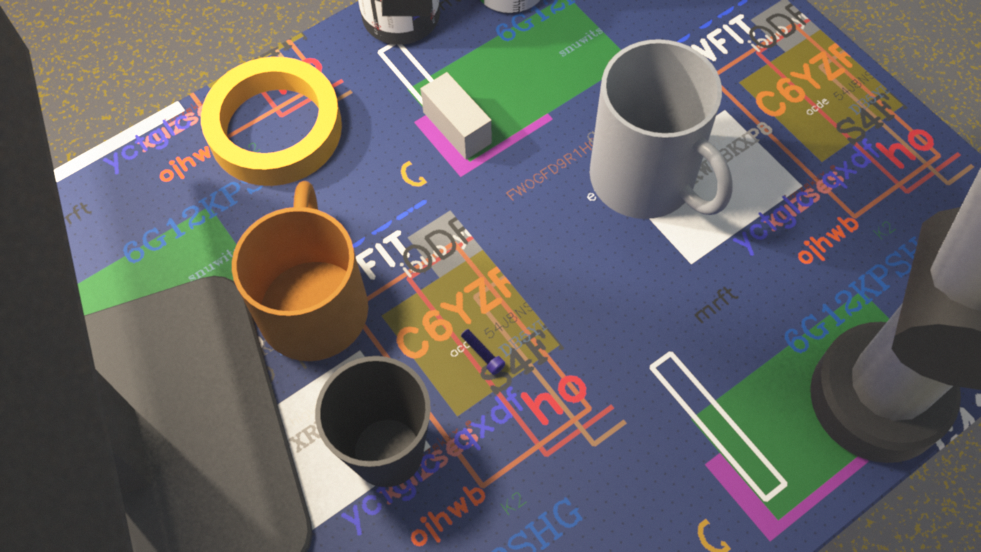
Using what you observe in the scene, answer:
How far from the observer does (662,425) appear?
0.696m

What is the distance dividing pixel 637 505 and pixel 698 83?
0.292 m

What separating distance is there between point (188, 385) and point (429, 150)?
251 mm

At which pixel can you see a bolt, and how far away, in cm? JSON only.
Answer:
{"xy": [483, 352], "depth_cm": 71.1}

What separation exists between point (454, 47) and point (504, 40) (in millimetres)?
41

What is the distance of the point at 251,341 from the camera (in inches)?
28.21

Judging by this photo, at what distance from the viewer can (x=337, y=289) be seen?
658mm

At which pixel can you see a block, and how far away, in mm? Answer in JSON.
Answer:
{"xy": [456, 115], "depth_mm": 773}

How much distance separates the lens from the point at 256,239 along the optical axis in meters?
0.690

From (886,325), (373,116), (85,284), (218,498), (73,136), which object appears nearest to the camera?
(886,325)

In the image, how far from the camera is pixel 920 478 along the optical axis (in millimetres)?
1290

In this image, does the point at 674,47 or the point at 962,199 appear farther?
the point at 962,199

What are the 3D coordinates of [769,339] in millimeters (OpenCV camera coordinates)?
(196, 44, 723)

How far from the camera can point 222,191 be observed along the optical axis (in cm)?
78.3

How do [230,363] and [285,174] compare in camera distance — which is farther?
[285,174]

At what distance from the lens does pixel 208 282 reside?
0.737 m

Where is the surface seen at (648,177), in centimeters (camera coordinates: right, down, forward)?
(11.0, -6.8, 71.6)

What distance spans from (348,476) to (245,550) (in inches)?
3.13

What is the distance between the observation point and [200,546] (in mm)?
654
